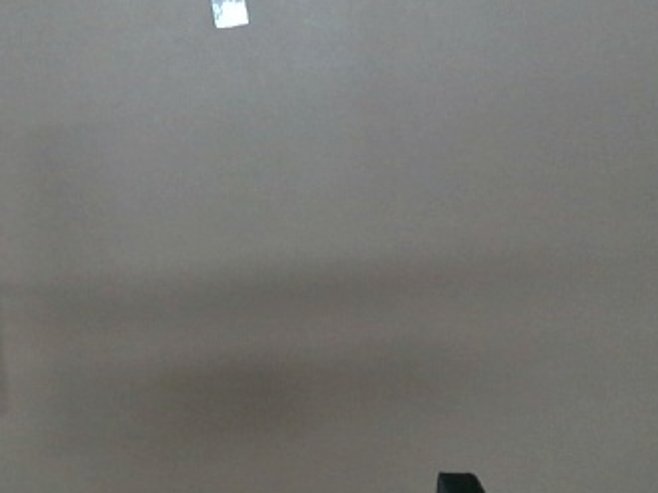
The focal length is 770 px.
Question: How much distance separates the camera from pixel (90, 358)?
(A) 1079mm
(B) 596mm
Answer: B

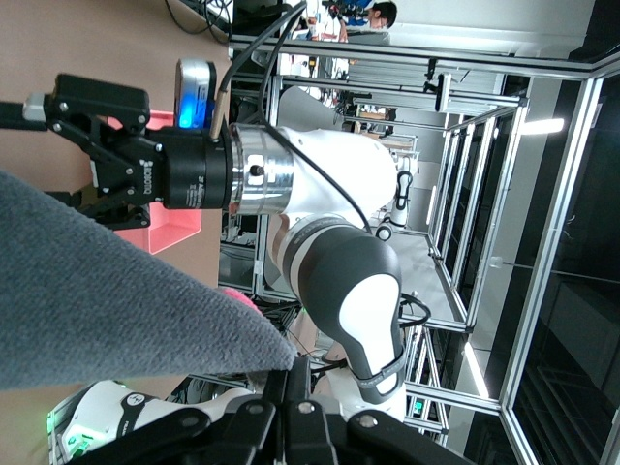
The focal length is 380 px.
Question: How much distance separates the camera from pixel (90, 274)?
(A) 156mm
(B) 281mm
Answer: A

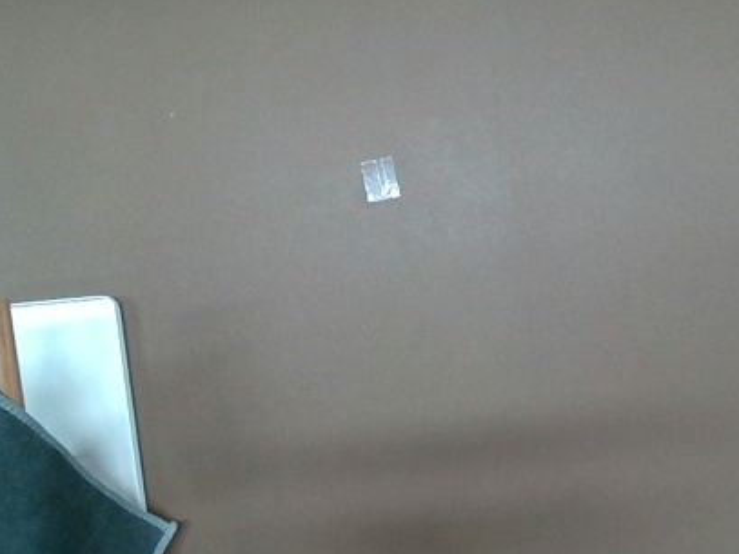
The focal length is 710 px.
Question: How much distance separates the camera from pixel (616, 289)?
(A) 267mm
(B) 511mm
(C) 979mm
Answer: B

